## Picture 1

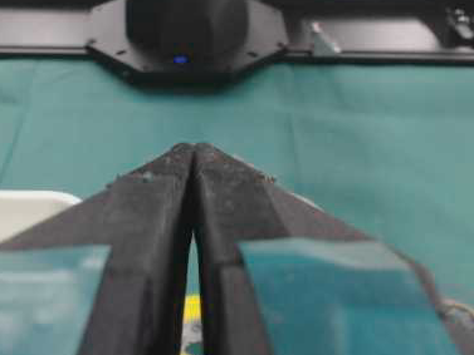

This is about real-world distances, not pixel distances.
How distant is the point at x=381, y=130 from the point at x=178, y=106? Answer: 0.187 m.
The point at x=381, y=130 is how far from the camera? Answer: 0.729 m.
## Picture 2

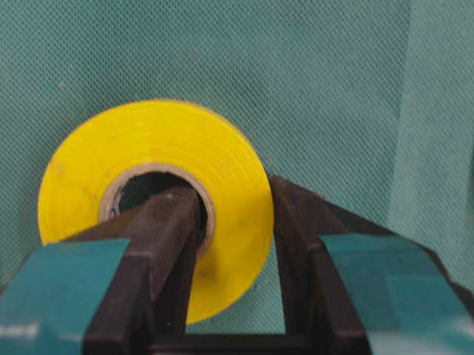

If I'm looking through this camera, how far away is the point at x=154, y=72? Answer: 0.150 m.
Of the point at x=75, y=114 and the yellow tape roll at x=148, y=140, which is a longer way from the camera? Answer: The point at x=75, y=114.
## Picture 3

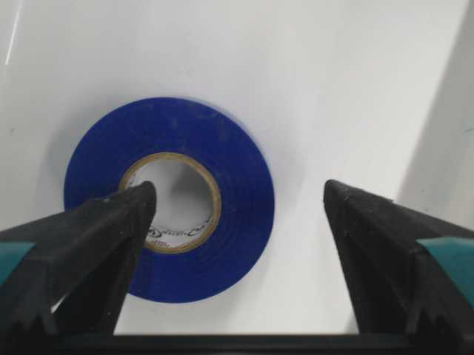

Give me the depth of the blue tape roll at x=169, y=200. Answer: 0.179 m.
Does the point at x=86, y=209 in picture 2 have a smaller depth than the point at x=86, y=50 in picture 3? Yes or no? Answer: Yes.
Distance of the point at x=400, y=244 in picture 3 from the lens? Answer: 0.099 m.
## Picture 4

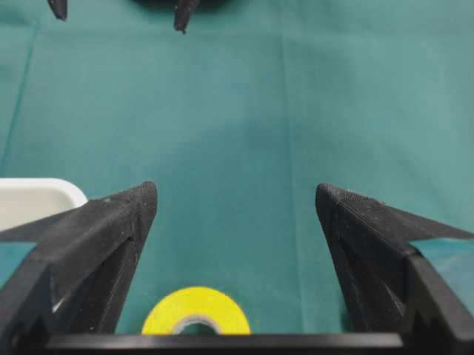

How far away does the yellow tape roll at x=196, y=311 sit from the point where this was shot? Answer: 0.332 m.
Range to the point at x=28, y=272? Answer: 0.092 m.
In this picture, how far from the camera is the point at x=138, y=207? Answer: 0.147 m.
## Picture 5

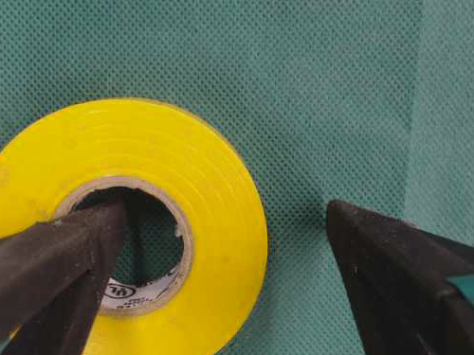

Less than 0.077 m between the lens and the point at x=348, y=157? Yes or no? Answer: No.
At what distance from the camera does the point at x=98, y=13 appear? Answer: 0.152 m.
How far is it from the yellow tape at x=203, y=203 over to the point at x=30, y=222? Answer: 0.040 m.
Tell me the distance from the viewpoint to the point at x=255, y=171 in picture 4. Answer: 0.407 m.
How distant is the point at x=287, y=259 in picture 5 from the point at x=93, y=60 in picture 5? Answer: 0.075 m.
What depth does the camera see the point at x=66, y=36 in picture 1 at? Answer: 0.851 m.
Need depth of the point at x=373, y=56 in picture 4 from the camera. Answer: 0.473 m.
